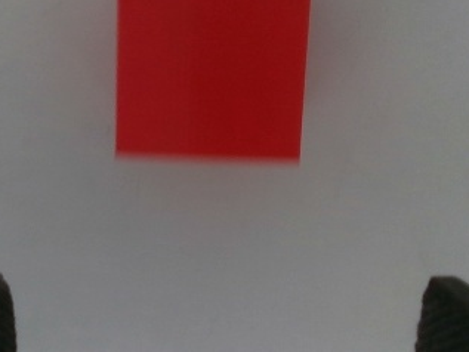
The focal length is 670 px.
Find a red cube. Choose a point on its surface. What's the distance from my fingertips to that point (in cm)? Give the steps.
Where the fingertips would meet: at (216, 321), depth ≈ 11.9 cm
Red cube: at (215, 59), depth ≈ 17.2 cm
Forward = object depth - fingertip depth = 17.2 - 11.9 = 5.3 cm
Right of the fingertips ≈ 0.3 cm
Down from the fingertips ≈ -5.3 cm
Distance = √(forward² + right² + down²) = √(5.3² + 0.3² + (-5.3)²) = 7.5 cm
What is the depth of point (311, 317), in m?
0.241
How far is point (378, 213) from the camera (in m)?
0.234
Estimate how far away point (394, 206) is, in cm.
23.3
